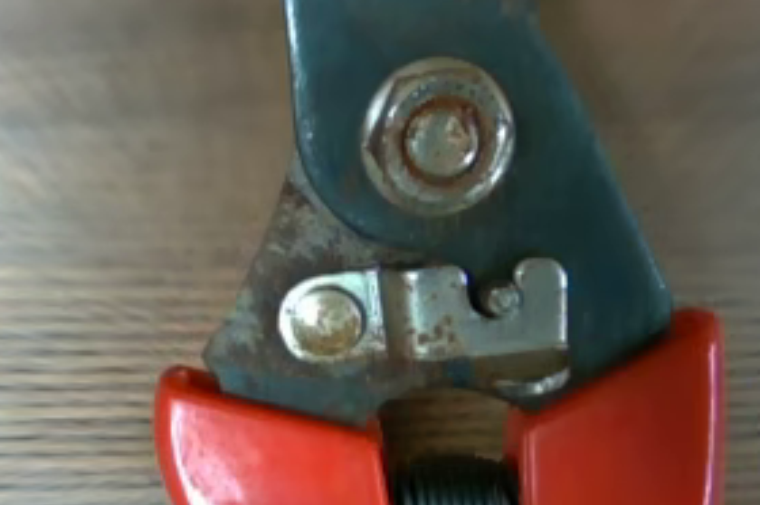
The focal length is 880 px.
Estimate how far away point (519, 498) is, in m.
0.09
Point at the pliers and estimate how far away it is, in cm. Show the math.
Location: (451, 267)
Opposite edges: (216, 336), (721, 386)
Size in pixels = sqrt((721 - 216)^2 + (386 - 336)^2) = 507 px
True size: about 4.8 cm
Depth = focal length * true size / size in pixels = 880 * 4.8 / 507 = 8.3 cm
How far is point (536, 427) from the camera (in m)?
0.09
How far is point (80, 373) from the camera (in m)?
0.10
